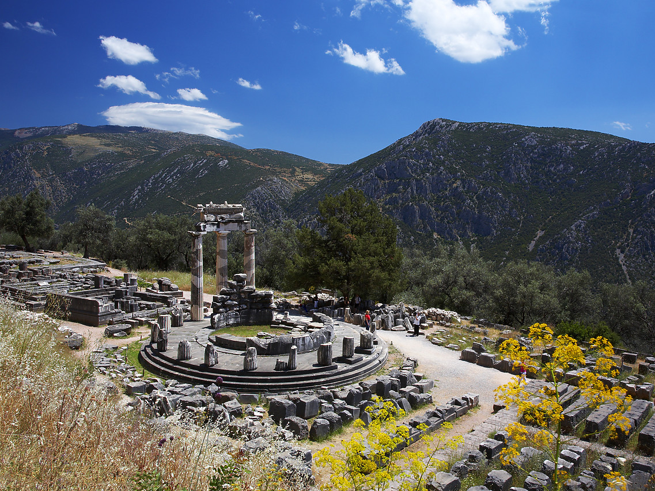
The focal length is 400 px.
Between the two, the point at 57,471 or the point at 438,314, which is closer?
the point at 57,471

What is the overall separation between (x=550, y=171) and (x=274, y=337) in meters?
69.5

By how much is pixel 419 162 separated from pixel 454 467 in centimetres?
7259

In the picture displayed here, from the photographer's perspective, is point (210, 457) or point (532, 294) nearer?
point (210, 457)

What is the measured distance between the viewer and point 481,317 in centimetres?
2983

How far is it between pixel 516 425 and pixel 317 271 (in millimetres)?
21491

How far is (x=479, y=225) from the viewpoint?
66.6 m

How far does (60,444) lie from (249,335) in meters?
13.9

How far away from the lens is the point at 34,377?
259 inches

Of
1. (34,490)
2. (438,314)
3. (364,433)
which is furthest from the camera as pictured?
(438,314)

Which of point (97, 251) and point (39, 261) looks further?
point (97, 251)

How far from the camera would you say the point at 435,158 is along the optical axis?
7733cm

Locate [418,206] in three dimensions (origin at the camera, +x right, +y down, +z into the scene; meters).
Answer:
(15.93, -6.84, 69.76)

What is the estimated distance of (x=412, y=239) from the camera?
64.4 metres

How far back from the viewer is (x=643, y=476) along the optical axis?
8.06 metres

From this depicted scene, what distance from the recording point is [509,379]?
1652 cm

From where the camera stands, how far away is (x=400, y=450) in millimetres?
10110

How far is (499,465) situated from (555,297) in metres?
24.1

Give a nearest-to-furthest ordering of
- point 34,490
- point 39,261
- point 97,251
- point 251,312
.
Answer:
point 34,490 → point 251,312 → point 39,261 → point 97,251

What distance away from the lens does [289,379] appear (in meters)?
13.9

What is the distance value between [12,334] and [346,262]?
2005 cm

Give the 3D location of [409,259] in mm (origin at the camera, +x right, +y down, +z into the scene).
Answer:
(8862, 1555, 42880)

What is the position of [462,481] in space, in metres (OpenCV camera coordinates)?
(2.92, 5.09, 8.59)
